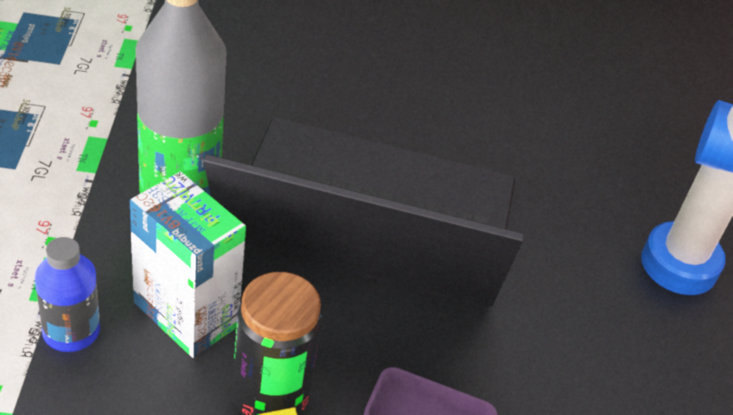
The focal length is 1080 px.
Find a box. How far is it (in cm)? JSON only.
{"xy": [187, 262], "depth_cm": 99.6}
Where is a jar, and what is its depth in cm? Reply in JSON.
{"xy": [276, 344], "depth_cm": 95.1}
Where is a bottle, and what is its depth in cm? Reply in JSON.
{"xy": [67, 296], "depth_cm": 101.6}
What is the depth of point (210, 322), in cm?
107.4
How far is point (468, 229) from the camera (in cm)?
101.2
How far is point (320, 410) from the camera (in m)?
1.066
